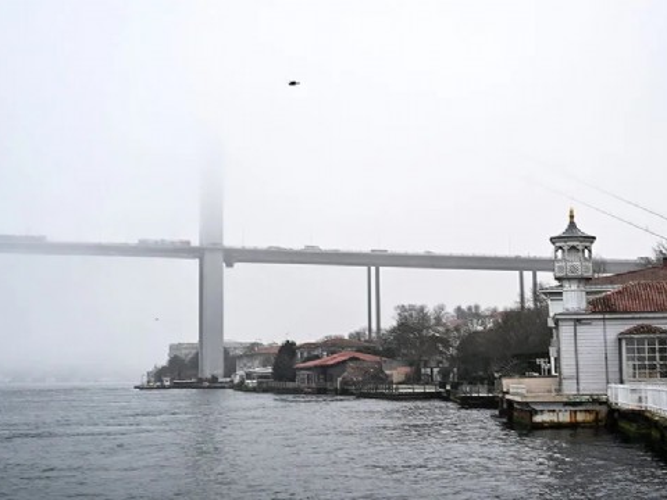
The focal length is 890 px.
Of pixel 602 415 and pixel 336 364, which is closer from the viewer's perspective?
pixel 602 415

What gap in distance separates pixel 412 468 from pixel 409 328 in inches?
2431

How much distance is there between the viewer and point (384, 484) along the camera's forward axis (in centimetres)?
1482

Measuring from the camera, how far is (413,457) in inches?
734

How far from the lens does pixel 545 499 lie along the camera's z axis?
1273 centimetres

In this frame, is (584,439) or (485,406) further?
(485,406)

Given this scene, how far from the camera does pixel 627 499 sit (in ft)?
40.7

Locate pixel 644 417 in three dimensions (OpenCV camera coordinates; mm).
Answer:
(6817, 3677, 19351)

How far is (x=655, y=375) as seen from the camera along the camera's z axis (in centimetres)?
2376

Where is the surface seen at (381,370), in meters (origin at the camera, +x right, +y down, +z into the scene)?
(3.99, 9.99, 73.80)

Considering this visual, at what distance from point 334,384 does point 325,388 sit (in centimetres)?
122

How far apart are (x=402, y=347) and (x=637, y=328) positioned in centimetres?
5522

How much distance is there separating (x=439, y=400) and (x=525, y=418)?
28.2 meters

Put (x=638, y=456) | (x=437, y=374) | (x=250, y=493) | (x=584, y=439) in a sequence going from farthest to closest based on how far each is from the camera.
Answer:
(x=437, y=374) > (x=584, y=439) > (x=638, y=456) > (x=250, y=493)

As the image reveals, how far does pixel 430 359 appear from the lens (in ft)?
246

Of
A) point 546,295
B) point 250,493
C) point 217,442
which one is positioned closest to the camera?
point 250,493

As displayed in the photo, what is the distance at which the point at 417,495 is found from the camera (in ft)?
44.3

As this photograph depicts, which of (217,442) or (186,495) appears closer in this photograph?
(186,495)

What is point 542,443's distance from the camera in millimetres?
19624

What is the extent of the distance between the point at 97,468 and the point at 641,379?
46.5 feet

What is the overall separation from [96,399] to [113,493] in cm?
5378

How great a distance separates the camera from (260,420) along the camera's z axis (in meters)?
34.0

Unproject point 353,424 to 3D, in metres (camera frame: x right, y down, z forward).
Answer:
(0.69, 5.97, 30.41)
